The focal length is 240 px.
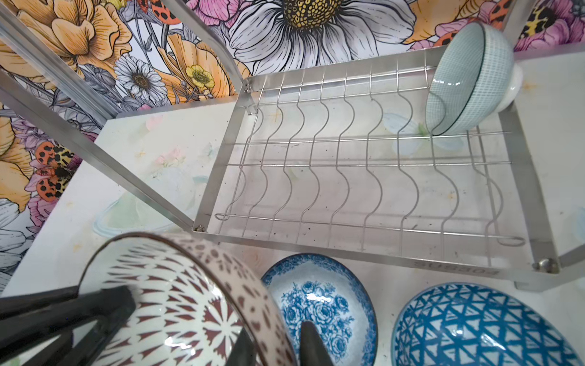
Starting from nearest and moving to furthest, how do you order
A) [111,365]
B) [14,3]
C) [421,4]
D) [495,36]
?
[111,365]
[495,36]
[421,4]
[14,3]

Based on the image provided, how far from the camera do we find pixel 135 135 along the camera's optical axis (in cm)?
58.6

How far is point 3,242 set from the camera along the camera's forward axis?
1.566 ft

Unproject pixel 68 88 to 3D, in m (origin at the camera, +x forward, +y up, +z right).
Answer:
(0.599, 0.230, -0.581)

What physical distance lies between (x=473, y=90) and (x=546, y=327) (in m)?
0.19

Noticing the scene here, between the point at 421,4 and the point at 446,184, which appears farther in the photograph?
the point at 421,4

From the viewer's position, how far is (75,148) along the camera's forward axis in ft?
0.64

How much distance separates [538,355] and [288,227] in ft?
0.85

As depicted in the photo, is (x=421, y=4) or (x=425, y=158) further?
(x=421, y=4)

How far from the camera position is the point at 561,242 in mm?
267

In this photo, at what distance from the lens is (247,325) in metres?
0.07

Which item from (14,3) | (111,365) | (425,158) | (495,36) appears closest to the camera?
(111,365)

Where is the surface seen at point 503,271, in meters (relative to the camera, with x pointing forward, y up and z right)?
(0.219, -0.072, 0.183)

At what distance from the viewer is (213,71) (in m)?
0.54

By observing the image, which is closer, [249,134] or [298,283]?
[298,283]

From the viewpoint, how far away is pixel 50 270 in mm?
437

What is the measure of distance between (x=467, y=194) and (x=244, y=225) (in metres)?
0.30

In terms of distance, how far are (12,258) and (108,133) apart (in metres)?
0.34

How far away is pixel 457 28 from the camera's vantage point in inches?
16.22

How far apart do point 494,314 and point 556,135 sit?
0.25 metres

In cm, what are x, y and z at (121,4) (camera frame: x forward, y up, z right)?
(44.7, 31.0, -32.1)

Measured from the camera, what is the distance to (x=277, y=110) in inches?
19.06

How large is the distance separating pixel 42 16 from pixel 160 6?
28.1cm
